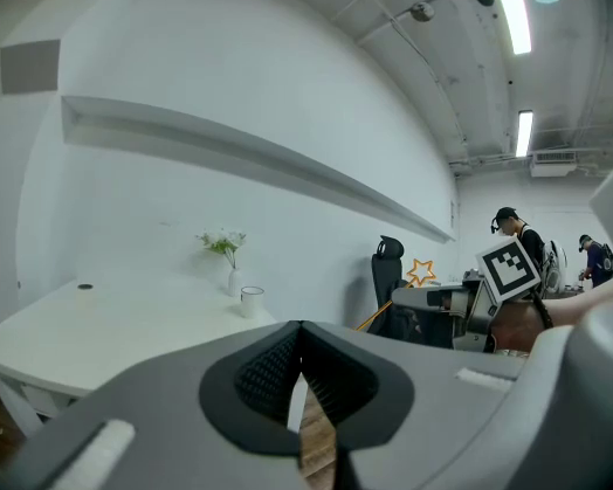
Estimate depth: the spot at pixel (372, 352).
About 7.3 centimetres
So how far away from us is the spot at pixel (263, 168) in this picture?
About 87.0 centimetres
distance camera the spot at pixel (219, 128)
About 60.7 centimetres
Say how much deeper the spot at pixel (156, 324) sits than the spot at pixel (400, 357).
About 31.7 centimetres
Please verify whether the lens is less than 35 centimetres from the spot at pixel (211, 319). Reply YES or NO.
NO
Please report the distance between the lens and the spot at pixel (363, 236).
About 140.1 centimetres
